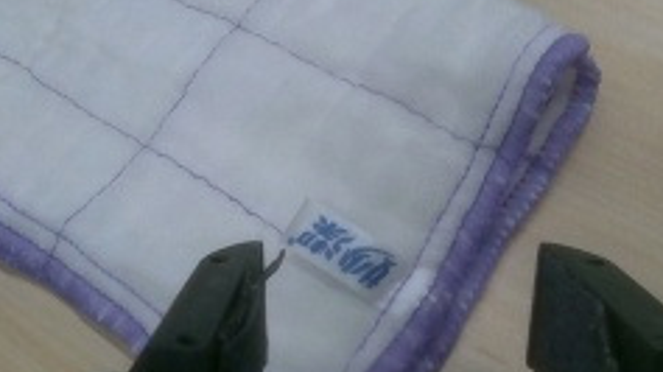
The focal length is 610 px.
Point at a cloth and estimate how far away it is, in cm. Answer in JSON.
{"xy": [158, 85], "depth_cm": 18.3}
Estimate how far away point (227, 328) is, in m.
0.074
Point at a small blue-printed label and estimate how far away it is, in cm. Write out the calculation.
Pixel: (334, 244)
Endpoints: (330, 273), (357, 231)
Size in the image = √((357 - 330)² + (273 - 231)²) = 50 px
Real size ≈ 1.3 cm
Distance from the camera = focal length × real size / size in the image = 610 × 1.3 / 50 = 15.9 cm
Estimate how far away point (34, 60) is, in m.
0.196
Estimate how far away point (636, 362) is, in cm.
7.0
